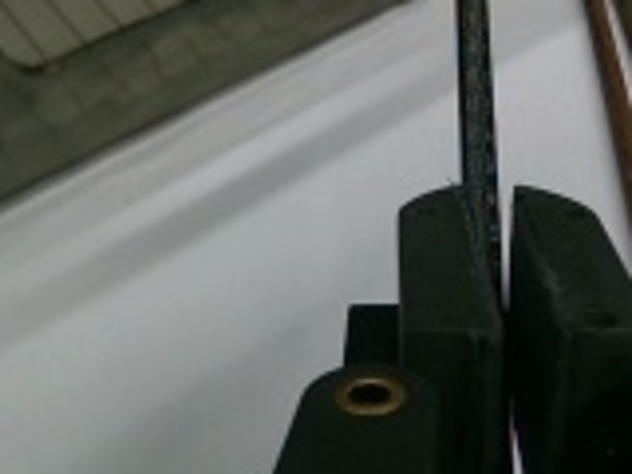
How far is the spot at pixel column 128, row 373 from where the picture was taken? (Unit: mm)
178

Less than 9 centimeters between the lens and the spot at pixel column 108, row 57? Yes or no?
no

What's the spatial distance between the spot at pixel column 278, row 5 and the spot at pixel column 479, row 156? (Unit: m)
0.114

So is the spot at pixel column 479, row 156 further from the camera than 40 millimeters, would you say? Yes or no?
yes

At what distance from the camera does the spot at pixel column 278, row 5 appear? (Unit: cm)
20.4

